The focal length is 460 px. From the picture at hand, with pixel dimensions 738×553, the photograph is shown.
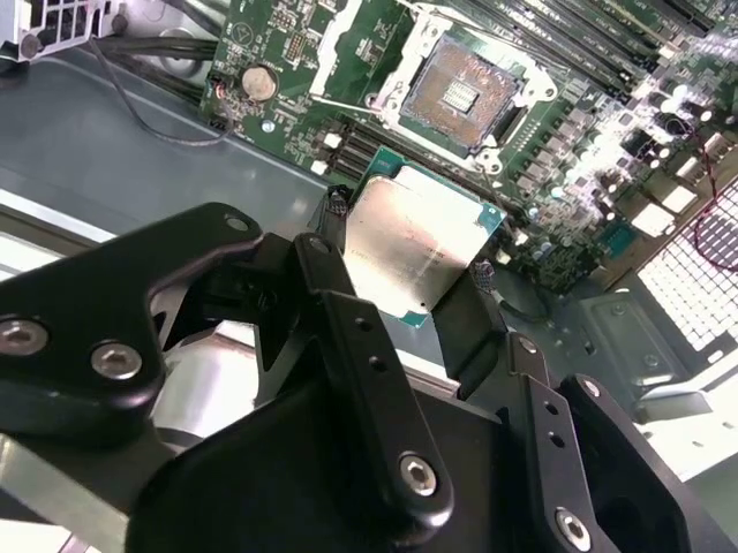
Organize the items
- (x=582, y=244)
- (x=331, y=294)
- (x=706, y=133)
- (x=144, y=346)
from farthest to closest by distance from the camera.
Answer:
(x=582, y=244) → (x=706, y=133) → (x=331, y=294) → (x=144, y=346)

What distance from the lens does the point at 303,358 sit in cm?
9.2

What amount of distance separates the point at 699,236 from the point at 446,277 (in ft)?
0.718

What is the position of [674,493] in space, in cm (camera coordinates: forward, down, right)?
(8.6, 4.2, 5.9)

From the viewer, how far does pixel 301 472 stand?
0.066 m

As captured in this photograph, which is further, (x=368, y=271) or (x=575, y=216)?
(x=575, y=216)

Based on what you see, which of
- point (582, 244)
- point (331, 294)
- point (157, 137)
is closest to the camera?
point (331, 294)

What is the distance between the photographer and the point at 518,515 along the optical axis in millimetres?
72

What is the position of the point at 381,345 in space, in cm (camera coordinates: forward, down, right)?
(8.6, 1.4, 0.3)

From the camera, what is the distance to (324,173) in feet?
0.994

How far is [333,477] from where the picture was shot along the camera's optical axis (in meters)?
0.068

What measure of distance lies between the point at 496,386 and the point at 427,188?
0.063 m

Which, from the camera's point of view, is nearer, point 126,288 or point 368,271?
point 126,288

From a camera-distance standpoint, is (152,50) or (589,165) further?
(589,165)

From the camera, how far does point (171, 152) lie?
0.256 meters

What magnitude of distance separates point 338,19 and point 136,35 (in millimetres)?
147

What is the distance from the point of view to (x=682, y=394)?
239 millimetres

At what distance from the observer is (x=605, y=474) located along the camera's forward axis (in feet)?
0.320

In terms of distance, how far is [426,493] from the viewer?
0.202 ft

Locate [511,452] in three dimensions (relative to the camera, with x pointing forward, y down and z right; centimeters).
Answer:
(8.5, 3.4, 2.7)

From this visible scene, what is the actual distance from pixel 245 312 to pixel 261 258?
14 mm

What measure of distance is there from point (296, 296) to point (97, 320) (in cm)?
4.3

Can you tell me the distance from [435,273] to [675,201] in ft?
0.742
